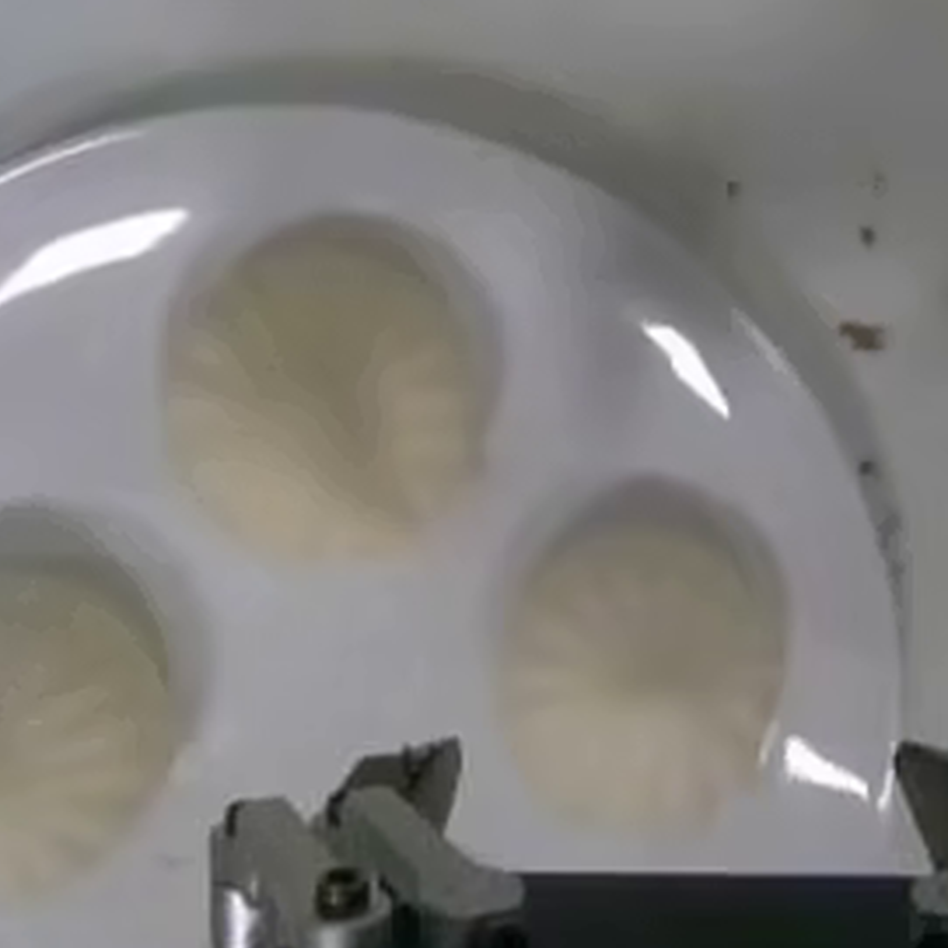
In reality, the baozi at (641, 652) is 8 cm wide.
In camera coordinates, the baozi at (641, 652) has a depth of 32 cm.
